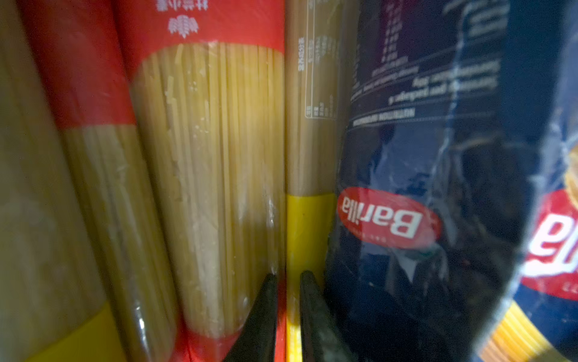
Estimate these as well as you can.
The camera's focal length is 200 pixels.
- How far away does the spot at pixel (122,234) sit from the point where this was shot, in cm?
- 7.3 cm
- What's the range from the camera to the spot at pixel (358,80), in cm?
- 7.5 cm
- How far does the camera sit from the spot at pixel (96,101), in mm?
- 69 mm
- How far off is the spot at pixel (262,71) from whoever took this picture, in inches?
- 3.2 in
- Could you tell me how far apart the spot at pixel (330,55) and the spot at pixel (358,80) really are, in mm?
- 23 mm
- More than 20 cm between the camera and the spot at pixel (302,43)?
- no
